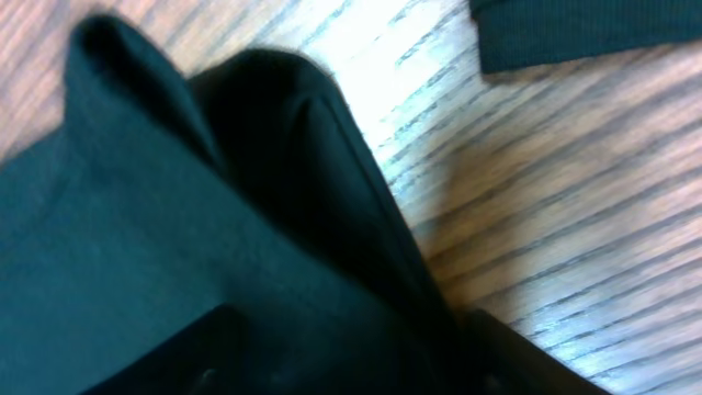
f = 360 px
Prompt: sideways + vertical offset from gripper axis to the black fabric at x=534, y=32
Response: right by 4.2 cm, then up by 7.2 cm

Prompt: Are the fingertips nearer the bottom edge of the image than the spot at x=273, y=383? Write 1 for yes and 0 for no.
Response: 0

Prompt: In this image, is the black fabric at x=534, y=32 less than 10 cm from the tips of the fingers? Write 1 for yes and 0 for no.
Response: 1

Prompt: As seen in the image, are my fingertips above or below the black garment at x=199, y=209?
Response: below

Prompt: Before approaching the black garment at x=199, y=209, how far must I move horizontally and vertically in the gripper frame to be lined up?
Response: left by 4.5 cm, then up by 2.3 cm

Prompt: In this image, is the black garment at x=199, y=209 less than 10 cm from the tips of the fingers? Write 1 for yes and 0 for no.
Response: 1

